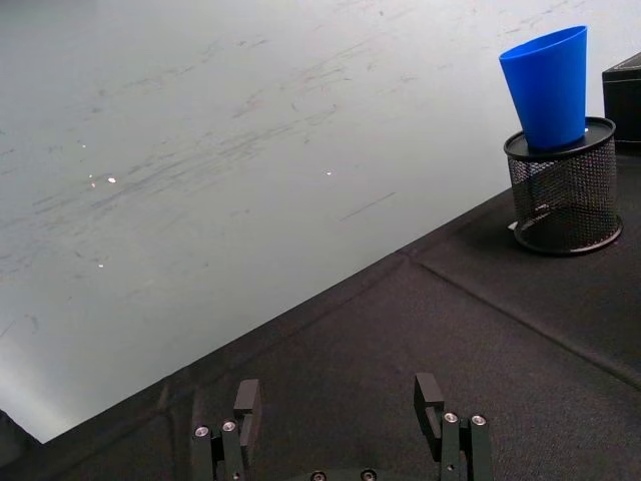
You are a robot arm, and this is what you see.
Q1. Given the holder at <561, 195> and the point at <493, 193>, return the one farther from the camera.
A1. the point at <493, 193>

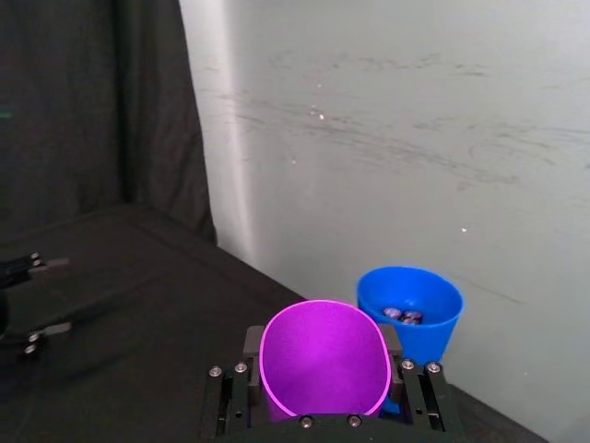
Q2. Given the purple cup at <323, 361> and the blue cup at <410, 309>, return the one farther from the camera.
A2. the blue cup

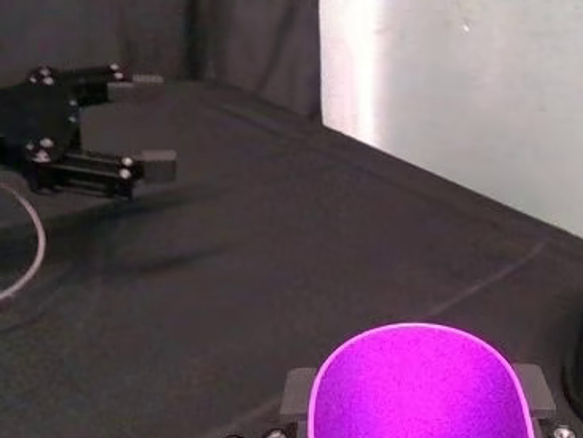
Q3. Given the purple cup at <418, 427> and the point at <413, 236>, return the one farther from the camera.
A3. the point at <413, 236>

